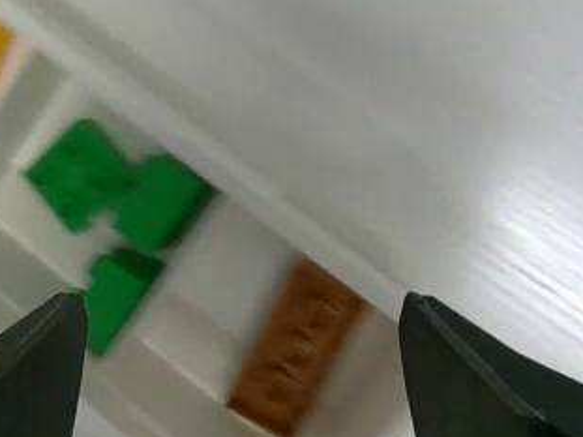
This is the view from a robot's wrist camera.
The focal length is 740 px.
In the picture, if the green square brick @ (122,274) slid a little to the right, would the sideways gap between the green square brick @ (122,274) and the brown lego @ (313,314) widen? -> No
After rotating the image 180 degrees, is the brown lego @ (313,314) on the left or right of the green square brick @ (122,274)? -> Left
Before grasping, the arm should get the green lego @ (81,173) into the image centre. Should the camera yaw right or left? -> Left
